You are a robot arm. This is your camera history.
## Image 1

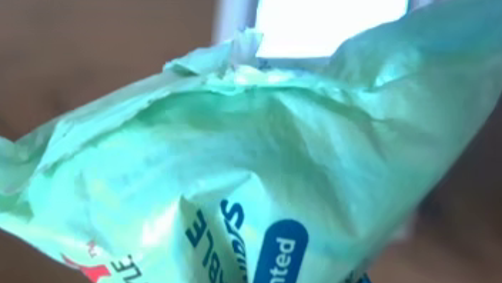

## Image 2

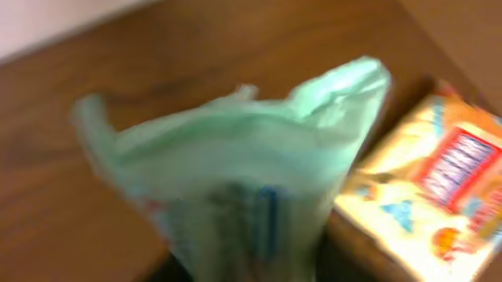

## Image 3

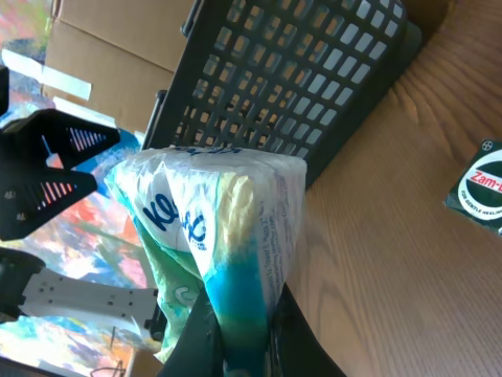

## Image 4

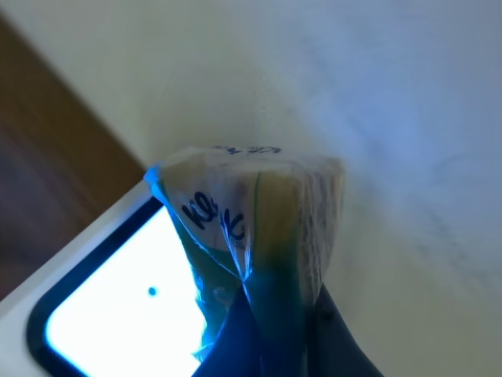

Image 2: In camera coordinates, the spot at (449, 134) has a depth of 25 cm.
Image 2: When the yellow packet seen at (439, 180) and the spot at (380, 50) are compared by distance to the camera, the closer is the yellow packet seen at (439, 180).
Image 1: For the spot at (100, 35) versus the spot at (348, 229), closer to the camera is the spot at (348, 229).
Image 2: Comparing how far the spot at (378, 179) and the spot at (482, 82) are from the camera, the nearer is the spot at (378, 179).
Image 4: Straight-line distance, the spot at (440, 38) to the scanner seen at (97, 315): 17 cm.
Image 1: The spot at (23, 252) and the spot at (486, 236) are 25 cm apart.
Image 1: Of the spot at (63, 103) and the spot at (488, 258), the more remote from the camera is the spot at (63, 103).
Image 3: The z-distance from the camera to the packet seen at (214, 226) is 7 cm.
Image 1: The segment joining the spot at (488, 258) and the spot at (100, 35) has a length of 27 cm.
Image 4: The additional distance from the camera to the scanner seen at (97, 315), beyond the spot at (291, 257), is 5 cm.
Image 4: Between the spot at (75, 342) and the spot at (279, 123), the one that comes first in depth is the spot at (75, 342).
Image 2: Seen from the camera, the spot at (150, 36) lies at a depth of 25 cm.
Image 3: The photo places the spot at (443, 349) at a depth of 27 cm.
